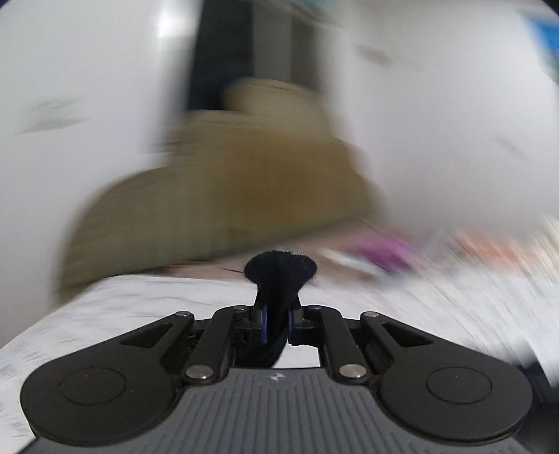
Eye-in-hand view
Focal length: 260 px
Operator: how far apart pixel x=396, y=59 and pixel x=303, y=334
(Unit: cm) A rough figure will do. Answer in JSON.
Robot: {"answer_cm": 256}
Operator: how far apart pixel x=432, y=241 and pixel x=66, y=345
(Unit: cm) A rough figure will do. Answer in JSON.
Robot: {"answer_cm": 159}
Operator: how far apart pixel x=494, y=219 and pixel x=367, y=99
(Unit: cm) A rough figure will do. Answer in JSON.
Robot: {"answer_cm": 141}
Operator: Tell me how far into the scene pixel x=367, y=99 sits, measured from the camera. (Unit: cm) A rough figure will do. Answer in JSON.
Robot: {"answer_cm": 189}
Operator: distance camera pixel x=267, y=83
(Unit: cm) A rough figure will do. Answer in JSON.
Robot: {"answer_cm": 107}
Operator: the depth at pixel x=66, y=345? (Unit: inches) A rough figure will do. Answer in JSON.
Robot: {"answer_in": 11}
